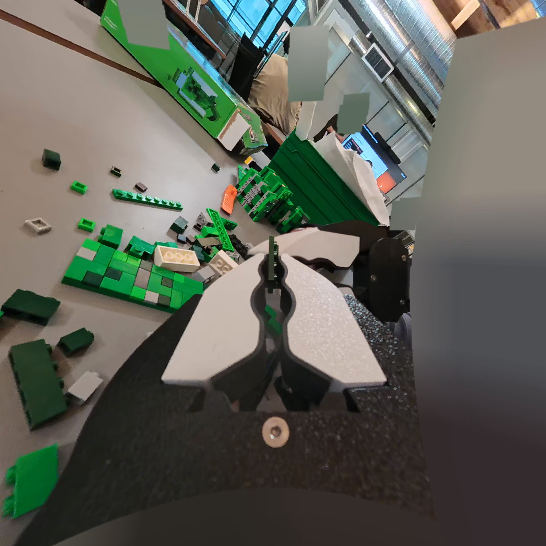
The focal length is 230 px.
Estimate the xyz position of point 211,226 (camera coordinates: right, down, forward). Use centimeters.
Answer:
(-7.0, -5.3, 26.1)

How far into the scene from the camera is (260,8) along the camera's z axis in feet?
15.372

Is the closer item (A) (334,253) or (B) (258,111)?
(A) (334,253)

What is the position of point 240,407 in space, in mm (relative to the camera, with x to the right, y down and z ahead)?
(-21, 88, 150)

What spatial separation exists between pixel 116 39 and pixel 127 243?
505 millimetres

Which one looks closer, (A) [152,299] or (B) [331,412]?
(B) [331,412]

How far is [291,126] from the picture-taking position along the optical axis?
210.9 centimetres

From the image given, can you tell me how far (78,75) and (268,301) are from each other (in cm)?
33.2

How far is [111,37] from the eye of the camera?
16.16 inches

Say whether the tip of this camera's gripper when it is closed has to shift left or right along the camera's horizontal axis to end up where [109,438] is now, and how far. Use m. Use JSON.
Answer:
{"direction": "left", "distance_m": 0.037}

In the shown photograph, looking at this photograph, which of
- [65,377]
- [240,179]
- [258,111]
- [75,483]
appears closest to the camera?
[75,483]

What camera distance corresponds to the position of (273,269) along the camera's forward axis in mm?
126

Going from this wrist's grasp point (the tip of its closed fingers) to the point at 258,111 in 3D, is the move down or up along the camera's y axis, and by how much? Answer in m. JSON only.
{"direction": "up", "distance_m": 1.333}

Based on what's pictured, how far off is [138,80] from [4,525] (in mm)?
520

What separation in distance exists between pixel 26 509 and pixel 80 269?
9.8 cm

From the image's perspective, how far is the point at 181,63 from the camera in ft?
1.366

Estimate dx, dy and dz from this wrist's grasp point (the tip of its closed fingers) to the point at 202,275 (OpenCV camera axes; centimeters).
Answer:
(-5.9, 1.1, 4.7)

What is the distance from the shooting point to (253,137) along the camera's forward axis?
52.0 cm

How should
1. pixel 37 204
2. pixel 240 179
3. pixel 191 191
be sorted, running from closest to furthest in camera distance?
1. pixel 37 204
2. pixel 191 191
3. pixel 240 179

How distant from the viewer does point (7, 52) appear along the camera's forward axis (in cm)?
20.0

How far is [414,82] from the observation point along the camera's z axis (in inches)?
169.95

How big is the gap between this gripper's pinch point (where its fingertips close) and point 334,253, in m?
0.059

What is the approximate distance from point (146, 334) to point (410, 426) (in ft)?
0.443

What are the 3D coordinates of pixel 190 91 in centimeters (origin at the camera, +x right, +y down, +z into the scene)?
(-15.6, -34.4, 43.5)

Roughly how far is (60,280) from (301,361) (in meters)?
0.136

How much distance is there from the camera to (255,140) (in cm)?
53.8
